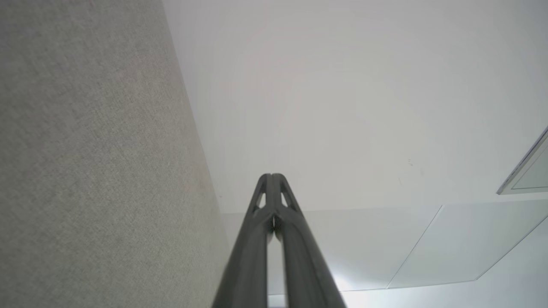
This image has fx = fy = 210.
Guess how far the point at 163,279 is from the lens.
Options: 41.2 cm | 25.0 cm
25.0 cm
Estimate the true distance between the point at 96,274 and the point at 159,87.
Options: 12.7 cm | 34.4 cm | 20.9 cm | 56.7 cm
20.9 cm
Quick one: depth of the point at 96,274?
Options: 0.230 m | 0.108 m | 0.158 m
0.158 m
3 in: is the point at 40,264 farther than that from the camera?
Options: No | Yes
Yes
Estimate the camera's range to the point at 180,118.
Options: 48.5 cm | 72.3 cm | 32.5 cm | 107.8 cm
32.5 cm
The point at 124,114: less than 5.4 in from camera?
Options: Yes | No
No
